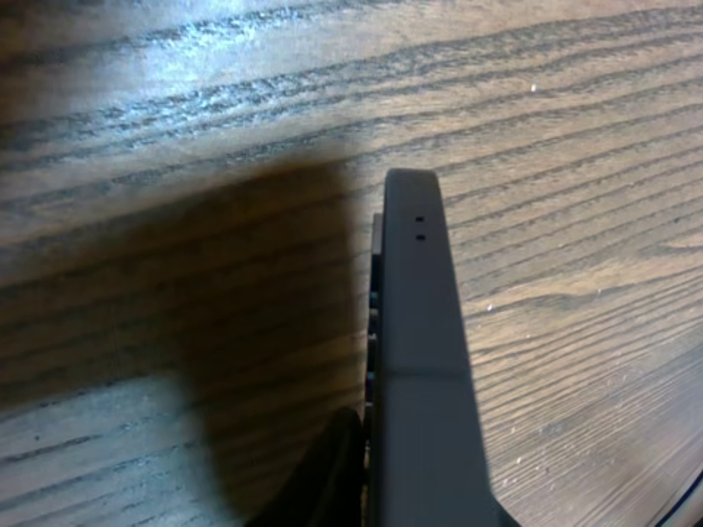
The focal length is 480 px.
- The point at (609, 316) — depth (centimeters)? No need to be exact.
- 17 centimeters
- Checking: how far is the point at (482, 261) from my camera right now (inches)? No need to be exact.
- 5 inches
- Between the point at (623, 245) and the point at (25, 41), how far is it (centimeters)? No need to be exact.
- 16 centimeters
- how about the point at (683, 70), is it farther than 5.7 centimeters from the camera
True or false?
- true
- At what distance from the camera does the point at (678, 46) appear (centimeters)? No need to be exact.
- 12 centimeters
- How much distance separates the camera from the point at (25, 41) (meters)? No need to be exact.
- 0.06 meters
